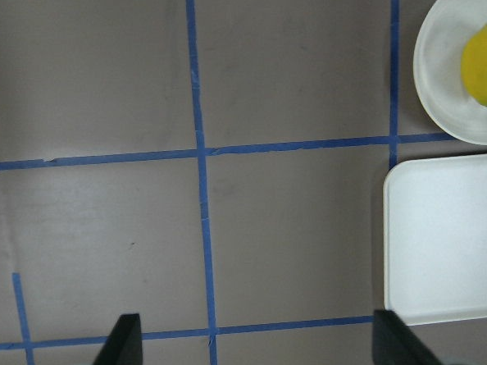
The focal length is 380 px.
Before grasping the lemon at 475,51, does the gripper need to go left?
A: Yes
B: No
B

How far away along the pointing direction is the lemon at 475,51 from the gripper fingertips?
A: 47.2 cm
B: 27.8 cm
B

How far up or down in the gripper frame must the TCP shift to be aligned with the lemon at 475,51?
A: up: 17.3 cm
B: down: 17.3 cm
A

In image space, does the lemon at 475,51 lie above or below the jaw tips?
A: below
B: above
B

